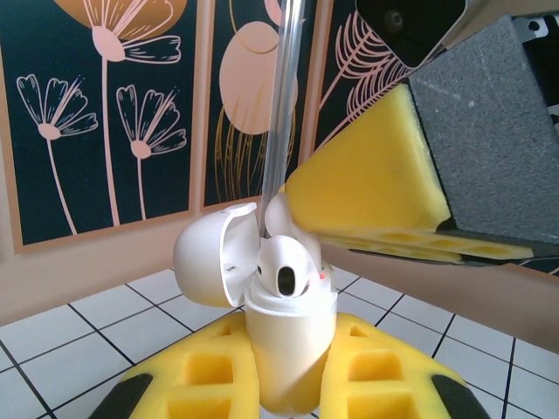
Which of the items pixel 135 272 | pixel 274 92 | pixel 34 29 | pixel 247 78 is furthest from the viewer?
pixel 274 92

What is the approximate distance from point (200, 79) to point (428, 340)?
63.6 centimetres

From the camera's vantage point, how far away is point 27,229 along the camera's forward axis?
0.501 metres

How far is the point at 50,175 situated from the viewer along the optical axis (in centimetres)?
50.8

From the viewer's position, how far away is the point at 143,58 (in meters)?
0.577

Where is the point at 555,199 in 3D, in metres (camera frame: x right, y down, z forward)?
(0.060, -0.003, 0.074)

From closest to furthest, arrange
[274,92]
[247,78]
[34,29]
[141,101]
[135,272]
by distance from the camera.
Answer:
[34,29] → [141,101] → [135,272] → [247,78] → [274,92]

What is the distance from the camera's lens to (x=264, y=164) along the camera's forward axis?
917mm

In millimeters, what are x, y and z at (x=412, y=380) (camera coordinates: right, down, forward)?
(24, 30, 61)

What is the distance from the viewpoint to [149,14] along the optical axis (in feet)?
1.860

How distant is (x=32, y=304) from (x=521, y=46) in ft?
2.147

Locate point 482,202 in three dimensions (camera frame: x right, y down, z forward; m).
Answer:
(0.044, -0.002, 0.073)

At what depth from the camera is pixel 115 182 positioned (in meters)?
0.593

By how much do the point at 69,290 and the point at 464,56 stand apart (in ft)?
2.138

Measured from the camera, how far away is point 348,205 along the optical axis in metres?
0.084

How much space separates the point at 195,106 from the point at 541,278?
73.5 centimetres

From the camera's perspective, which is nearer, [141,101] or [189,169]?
[141,101]

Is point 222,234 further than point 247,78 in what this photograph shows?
No

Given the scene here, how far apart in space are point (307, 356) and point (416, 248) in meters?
0.060

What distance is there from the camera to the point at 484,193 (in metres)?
0.074

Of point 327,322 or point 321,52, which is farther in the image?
point 321,52

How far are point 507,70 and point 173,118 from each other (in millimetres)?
644

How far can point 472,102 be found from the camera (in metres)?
0.077
